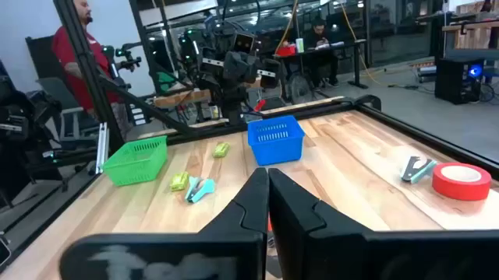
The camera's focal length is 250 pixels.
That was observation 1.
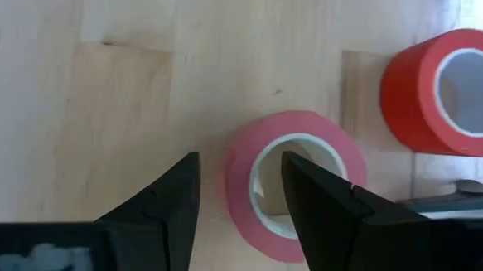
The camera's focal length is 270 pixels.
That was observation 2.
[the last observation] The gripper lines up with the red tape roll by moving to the right.
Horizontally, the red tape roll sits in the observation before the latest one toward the right.
